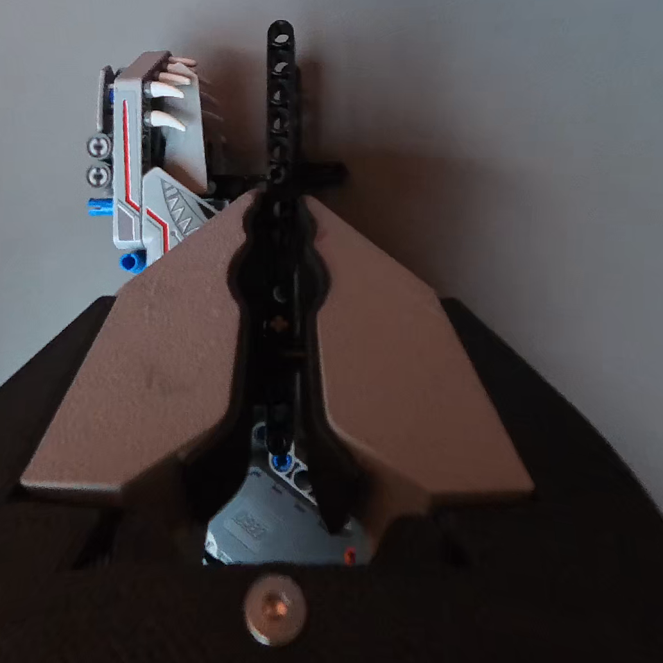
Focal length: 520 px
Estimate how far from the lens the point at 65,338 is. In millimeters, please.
83 millimeters

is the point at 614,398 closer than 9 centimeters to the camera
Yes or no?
no

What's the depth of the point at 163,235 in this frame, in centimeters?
13.2 centimeters

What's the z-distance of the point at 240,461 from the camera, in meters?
0.078 meters

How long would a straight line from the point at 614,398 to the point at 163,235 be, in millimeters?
161 millimeters

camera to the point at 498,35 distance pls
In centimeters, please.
17.8 centimeters

